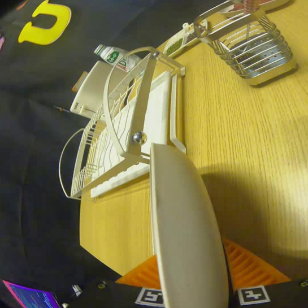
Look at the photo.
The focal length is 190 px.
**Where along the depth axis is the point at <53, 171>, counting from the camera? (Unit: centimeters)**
93.9cm.

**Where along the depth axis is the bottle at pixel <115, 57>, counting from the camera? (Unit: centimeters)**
45.2cm.

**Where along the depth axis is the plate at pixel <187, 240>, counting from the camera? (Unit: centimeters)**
7.5cm.

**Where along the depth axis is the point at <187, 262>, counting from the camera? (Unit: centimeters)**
6.7cm.

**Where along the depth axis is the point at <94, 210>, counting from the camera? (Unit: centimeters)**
54.0cm.

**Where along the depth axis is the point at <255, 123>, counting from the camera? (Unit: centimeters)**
17.6cm.

